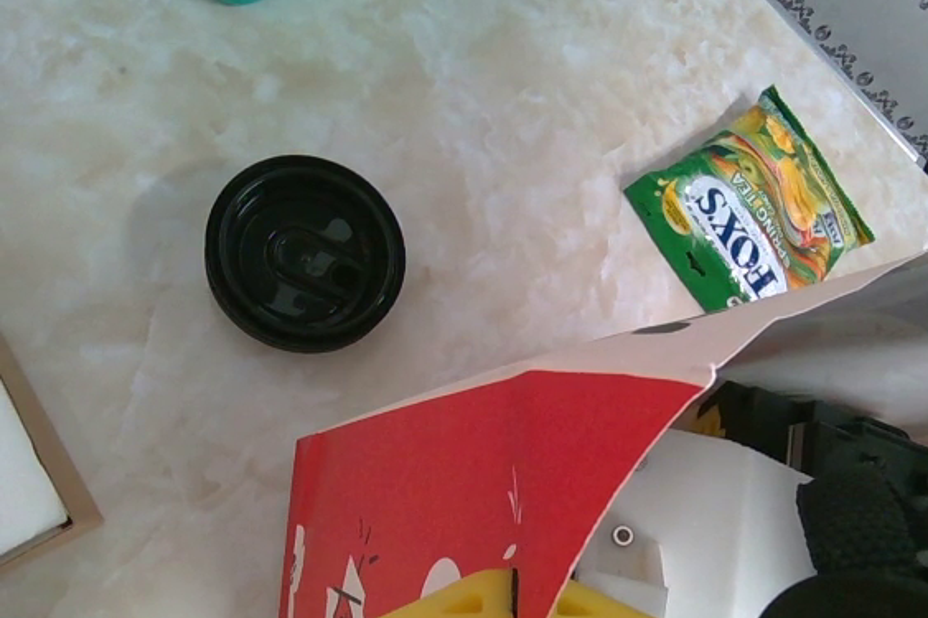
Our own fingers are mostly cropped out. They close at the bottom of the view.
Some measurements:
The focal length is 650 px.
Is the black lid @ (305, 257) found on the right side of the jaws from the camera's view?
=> no
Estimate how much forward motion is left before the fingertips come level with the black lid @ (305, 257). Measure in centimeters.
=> 23.5 centimeters
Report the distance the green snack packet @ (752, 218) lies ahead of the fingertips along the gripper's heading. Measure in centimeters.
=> 35.4 centimeters
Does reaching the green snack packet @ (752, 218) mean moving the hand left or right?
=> right
